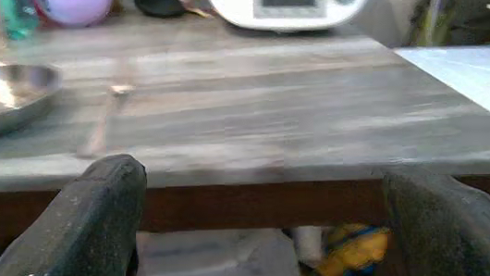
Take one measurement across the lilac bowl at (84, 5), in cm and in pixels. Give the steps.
Real span ~ 12.8 cm
Opposite edges: (38, 5), (110, 5)
Span in pixels = 110 - 38 = 72 px
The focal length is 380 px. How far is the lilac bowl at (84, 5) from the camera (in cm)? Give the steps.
Distance from the camera = focal length * real span / span in pixels = 380 * 12.8 / 72 = 67.6 cm
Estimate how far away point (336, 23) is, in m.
0.608
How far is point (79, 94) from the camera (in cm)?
41.3
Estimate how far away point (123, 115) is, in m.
0.367
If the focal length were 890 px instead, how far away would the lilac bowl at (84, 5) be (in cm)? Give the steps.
Distance from the camera = focal length * real span / span in pixels = 890 * 12.8 / 72 = 158.2 cm
